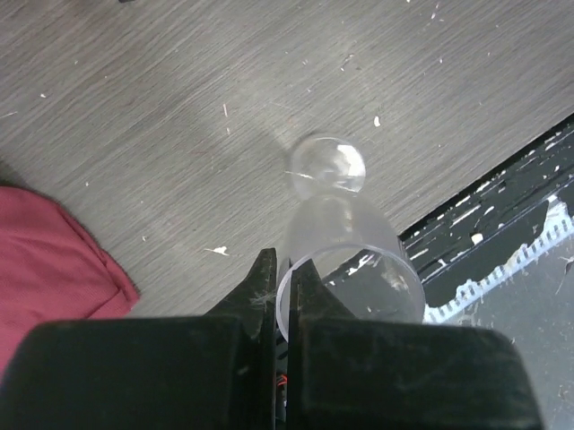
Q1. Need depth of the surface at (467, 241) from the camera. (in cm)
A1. 38.8 centimetres

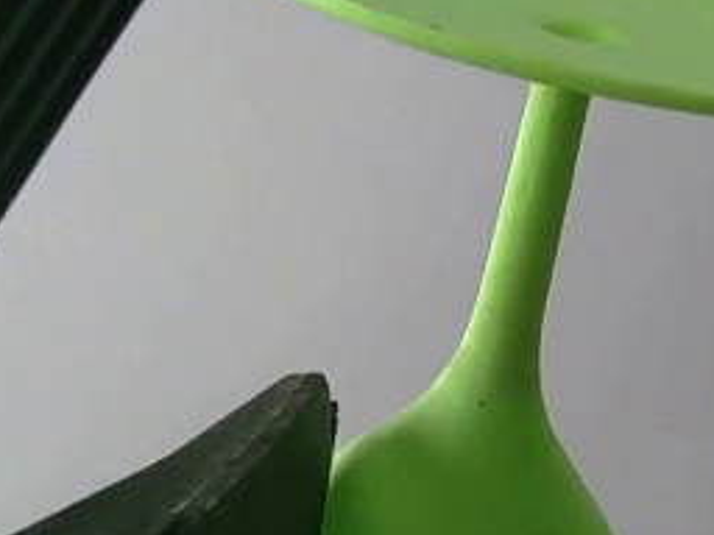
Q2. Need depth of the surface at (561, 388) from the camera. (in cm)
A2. 80.5 centimetres

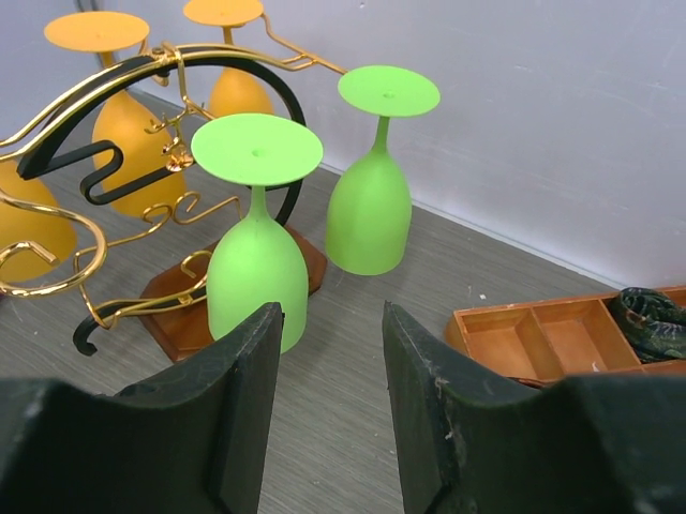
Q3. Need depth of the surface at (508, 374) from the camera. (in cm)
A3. 45.5 centimetres

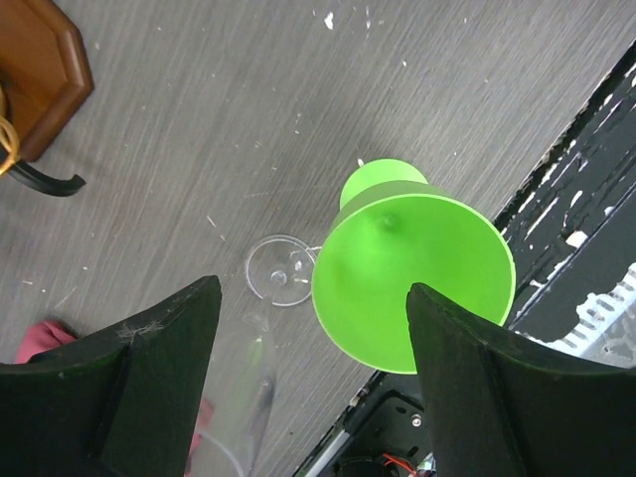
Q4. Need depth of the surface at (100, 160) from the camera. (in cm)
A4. 33.4 centimetres

